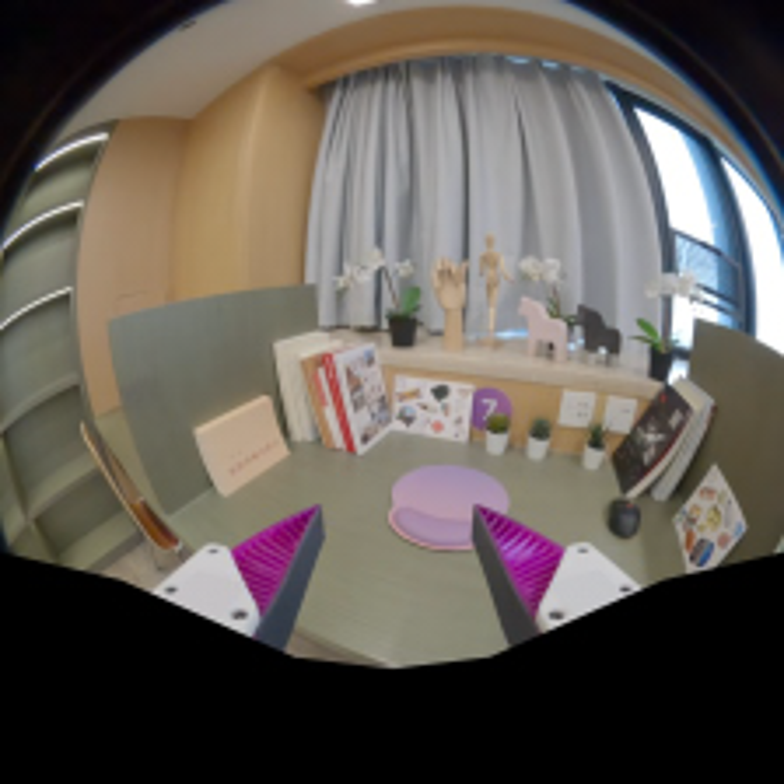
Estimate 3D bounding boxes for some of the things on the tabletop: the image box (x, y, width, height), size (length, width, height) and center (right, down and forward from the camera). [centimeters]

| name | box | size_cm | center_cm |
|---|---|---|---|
| purple mouse pad | [388, 466, 120, 84] | [22.8, 20.1, 1.6] | [9.9, 20.5, 54.4] |

